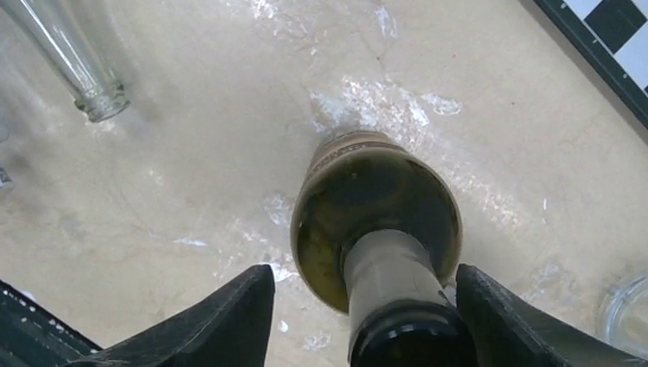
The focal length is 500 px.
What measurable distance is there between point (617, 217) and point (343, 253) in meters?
0.319

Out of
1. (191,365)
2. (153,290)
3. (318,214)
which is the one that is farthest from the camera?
(153,290)

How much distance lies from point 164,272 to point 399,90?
9.25 inches

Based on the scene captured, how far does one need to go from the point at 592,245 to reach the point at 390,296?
0.349 metres

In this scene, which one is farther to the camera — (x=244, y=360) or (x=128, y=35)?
(x=128, y=35)

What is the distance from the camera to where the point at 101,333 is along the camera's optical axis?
1.350 feet

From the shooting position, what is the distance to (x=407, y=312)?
108 mm

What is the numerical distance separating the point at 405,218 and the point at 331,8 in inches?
9.63

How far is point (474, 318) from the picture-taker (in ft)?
0.391

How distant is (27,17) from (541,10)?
34.7 centimetres

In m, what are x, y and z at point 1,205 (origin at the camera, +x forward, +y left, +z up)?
(0.398, 0.246, -0.018)

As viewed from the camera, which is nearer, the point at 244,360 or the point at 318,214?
the point at 244,360

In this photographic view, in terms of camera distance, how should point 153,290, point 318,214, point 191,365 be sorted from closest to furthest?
point 191,365
point 318,214
point 153,290

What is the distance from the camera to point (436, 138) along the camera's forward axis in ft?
1.263

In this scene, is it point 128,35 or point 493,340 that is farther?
point 128,35

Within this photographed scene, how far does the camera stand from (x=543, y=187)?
389 mm

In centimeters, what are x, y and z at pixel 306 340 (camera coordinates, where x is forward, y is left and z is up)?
(41.0, 1.4, -13.1)

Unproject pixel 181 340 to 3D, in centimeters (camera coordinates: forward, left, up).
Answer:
(9.0, 2.6, -2.8)

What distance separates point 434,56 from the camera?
377 millimetres

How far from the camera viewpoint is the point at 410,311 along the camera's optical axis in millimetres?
109

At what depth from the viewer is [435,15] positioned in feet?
1.221

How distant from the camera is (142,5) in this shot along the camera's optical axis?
376 millimetres

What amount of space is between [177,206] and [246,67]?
0.393ft
